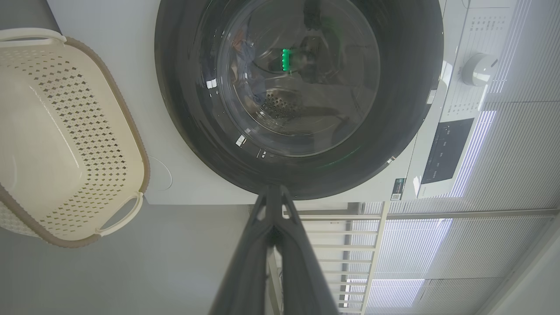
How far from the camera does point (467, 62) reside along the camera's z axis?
0.351 metres

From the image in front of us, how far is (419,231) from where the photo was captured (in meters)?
0.739

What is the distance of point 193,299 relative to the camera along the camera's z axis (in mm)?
833

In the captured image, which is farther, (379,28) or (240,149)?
(240,149)

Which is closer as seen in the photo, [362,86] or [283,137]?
[362,86]

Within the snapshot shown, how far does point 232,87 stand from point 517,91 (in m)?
0.659

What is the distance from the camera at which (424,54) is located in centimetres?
31.8

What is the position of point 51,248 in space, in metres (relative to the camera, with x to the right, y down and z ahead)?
(-0.424, 0.146, 0.371)

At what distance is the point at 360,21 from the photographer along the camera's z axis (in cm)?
34.3

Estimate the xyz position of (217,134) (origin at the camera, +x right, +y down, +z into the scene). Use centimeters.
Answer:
(-12.5, -6.7, 42.1)

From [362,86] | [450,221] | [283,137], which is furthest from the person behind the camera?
[450,221]

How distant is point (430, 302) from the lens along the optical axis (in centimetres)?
96.1

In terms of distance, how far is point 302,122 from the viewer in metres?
0.451

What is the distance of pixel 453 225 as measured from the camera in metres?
0.711

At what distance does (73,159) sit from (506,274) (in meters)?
1.468

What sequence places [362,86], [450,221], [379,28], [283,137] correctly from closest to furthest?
[379,28]
[362,86]
[283,137]
[450,221]

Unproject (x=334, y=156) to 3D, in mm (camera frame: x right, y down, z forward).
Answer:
(111, -25, 435)

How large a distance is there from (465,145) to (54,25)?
0.855 meters

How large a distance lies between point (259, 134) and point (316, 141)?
0.409 ft

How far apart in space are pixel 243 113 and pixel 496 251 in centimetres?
101.9

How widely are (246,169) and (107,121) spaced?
0.286 metres

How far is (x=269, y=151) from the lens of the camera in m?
0.453
